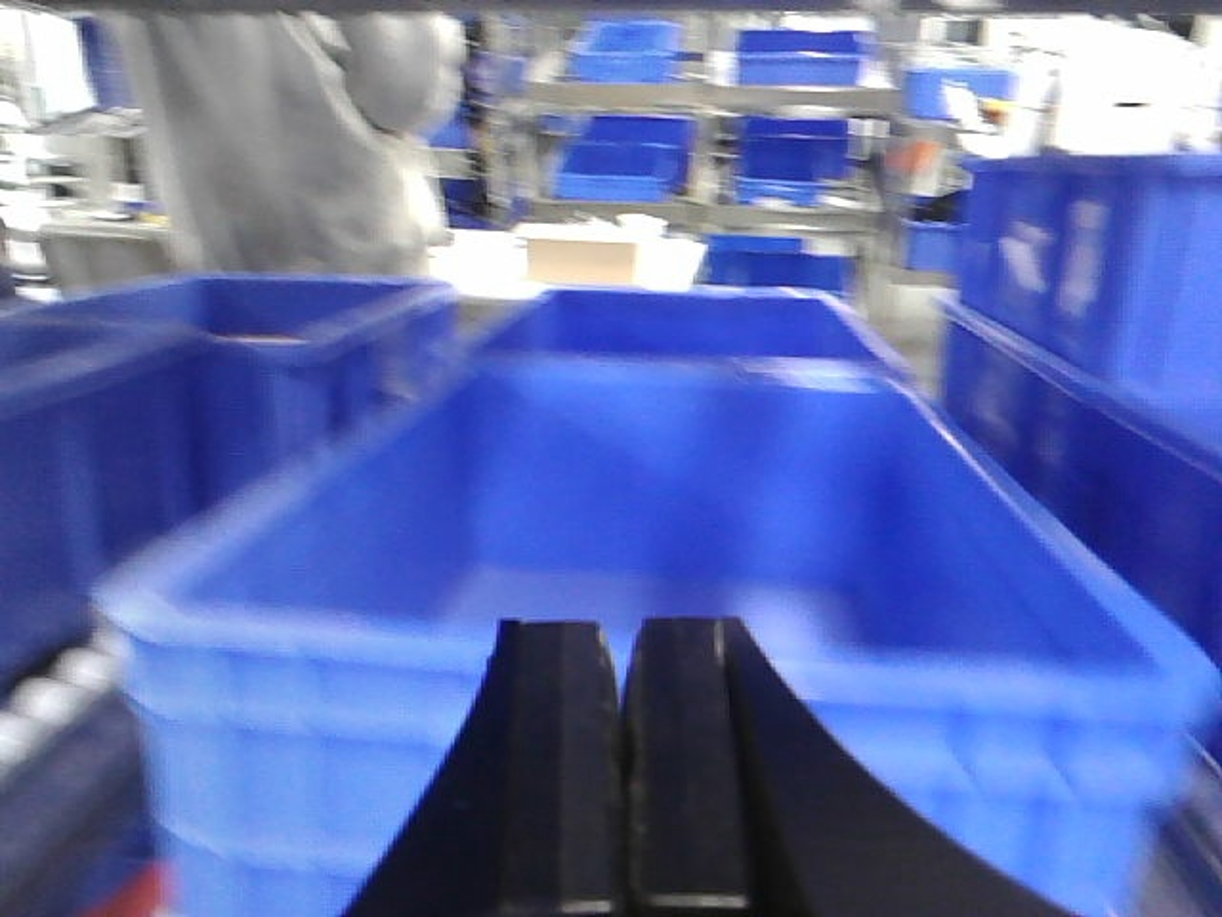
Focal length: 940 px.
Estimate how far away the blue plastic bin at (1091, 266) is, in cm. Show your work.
Real span ≈ 15.5 cm
Edges: (1091, 157), (1091, 371)
Span in the image = 371 - 157 = 214 px
Depth = focal length × real span / span in the image = 940 × 15.5 / 214 = 68.1 cm
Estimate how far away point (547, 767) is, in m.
0.085
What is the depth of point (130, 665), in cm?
27.2
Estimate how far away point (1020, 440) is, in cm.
80.0
